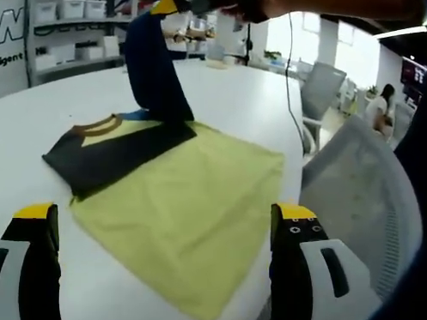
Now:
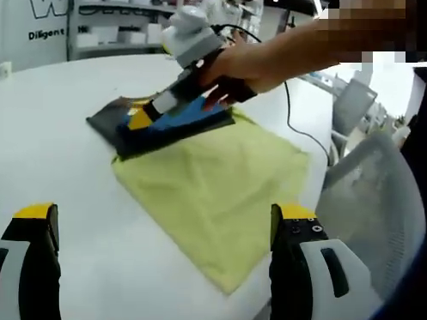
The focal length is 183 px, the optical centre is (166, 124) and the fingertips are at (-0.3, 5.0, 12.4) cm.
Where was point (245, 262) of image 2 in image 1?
[222, 290]
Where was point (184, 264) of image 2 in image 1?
[157, 303]
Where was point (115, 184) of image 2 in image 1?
[76, 229]
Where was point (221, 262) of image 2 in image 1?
[195, 296]
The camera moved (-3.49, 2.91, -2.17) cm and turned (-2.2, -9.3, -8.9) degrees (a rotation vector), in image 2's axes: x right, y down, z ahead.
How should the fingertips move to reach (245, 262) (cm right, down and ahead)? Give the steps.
Same point in image 1: (222, 290)
Lens distortion: too large to triangulate
Depth: about 14.5 cm
Right of the camera: about 8.7 cm
Down from the camera: about 15.3 cm
Offset = (right, down, depth) - fingertips = (8.7, 15.3, 14.5) - (-0.3, 5.0, 12.4) = (9.0, 10.3, 2.1) cm
Between the fingers? no
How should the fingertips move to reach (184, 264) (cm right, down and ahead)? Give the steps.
Same point in image 1: (157, 303)
Lens distortion: too large to triangulate
Depth: about 14.7 cm
Right of the camera: about 1.8 cm
Down from the camera: about 14.4 cm
Offset = (right, down, depth) - fingertips = (1.8, 14.4, 14.7) - (-0.3, 5.0, 12.4) = (2.1, 9.4, 2.3) cm
Between the fingers? no
